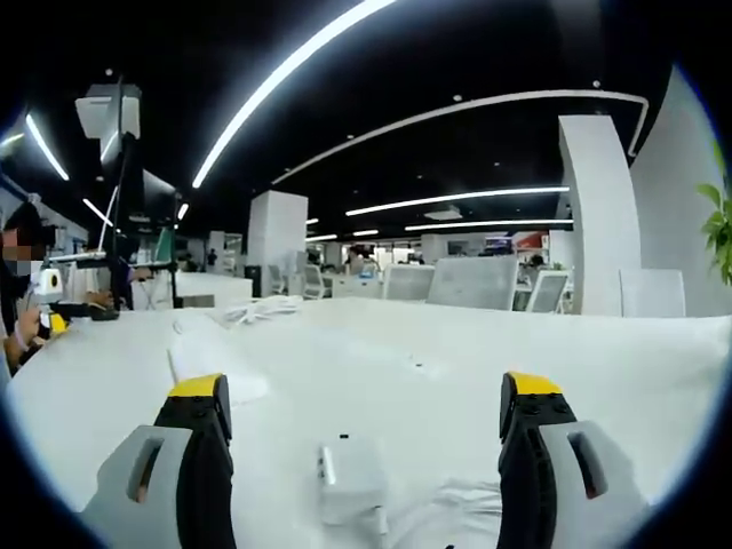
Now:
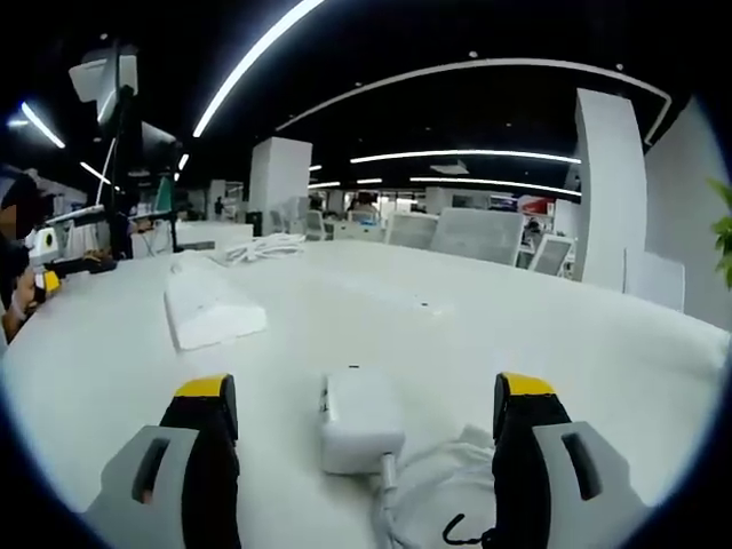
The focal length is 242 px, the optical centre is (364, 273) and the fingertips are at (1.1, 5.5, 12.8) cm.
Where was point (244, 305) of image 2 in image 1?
[245, 370]
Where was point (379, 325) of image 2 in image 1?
[374, 389]
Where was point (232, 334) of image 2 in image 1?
[235, 400]
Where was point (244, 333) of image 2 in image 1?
[246, 399]
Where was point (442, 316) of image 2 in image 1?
[436, 376]
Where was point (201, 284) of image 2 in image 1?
[203, 345]
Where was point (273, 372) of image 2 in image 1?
[275, 437]
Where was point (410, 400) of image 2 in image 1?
[402, 464]
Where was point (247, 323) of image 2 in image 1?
[249, 388]
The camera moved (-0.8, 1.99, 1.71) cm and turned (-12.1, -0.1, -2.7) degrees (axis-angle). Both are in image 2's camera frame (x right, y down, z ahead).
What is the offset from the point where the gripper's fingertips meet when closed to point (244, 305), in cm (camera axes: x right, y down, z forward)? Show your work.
In image 1: (245, 370)
Lens distortion: too large to triangulate
Estimated depth ≈ 20.7 cm
Right of the camera ≈ -11.4 cm
Down from the camera ≈ 3.0 cm
Offset = (right, down, depth) − fingertips = (-11.4, 3.0, 20.7) − (1.1, 5.5, 12.8) = (-12.5, -2.5, 7.9) cm
Between the fingers? no
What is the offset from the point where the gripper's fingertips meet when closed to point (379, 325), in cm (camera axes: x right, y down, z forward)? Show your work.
In image 1: (374, 389)
Lens distortion: small
Without the rotation = (374, 389) rotated by (12.1, 0.1, 2.7) degrees = (370, 331)
Disparity in x = 370 − 379 = -9 px, too small to triangulate
Estimated depth ≈ 26.6 cm
Right of the camera = (x − centre x) × depth / focal length = (379 − 364) × 26.6 / 242 = 1.6 cm
Down from the camera = (y − centre y) × depth / focal length = (325 − 273) × 26.6 / 242 = 5.7 cm
Offset = (right, down, depth) − fingertips = (1.6, 5.7, 26.6) − (1.1, 5.5, 12.8) = (0.5, 0.2, 13.8) cm
Between the fingers? no
